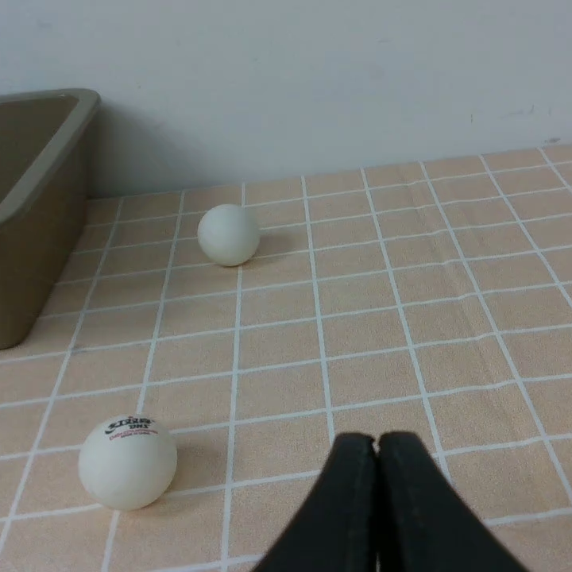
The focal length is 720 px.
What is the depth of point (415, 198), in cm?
53.1
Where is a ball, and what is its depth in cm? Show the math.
Pixel: (127, 454)
Edge pixels: (105, 505), (149, 419)
Size in pixels = √((149 - 105)² + (505 - 419)²) = 97 px
Physical size ≈ 3.8 cm
Depth = focal length · physical size / size in pixels = 720 · 3.8 / 97 = 28.2 cm
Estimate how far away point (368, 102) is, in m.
0.556
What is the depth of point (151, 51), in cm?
52.4
